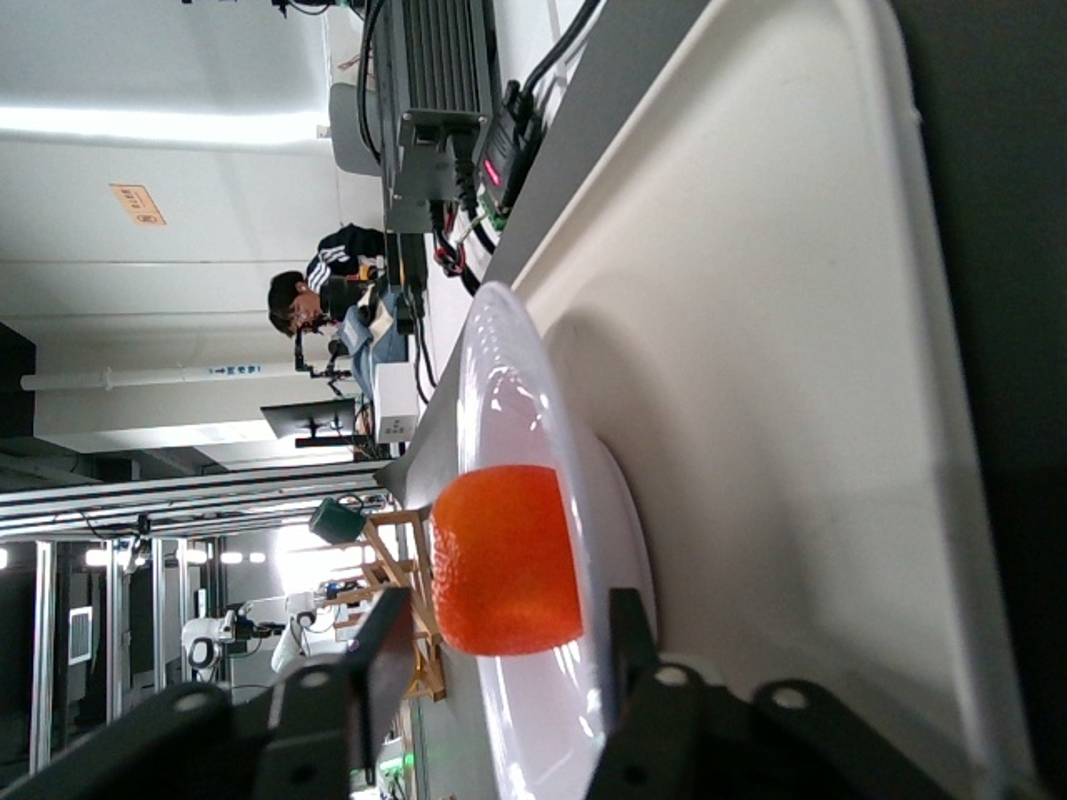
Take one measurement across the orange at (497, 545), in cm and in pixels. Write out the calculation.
Physical size ≈ 6.1 cm
Edges: (487, 469), (513, 654)
Size in the image = √((513 - 487)² + (654 - 469)²) = 187 px
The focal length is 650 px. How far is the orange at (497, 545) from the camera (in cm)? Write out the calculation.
Depth = focal length · physical size / size in the image = 650 · 6.1 / 187 = 21.2 cm
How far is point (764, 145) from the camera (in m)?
0.133
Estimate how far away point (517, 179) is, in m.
0.335
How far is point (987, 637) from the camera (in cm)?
8.8
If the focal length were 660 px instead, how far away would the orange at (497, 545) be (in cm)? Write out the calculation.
Depth = focal length · physical size / size in the image = 660 · 6.1 / 187 = 21.5 cm
